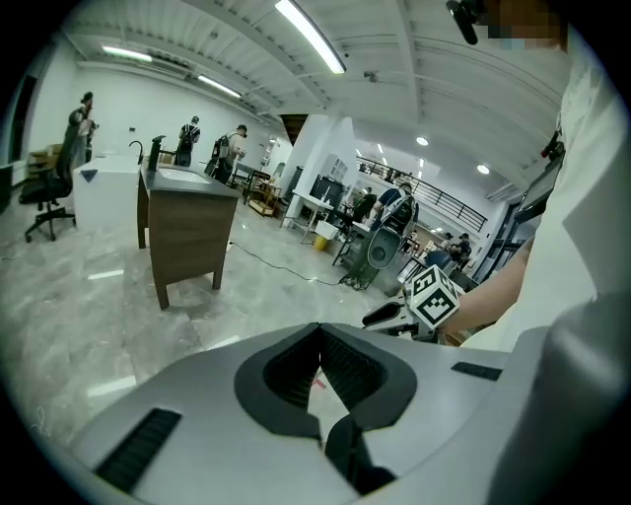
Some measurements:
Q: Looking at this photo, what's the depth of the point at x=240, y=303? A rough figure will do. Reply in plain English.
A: Depth: 3 ft.
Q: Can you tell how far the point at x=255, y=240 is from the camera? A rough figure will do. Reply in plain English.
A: That's 6 ft.
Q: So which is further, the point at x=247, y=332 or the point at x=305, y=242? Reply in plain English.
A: The point at x=305, y=242 is more distant.
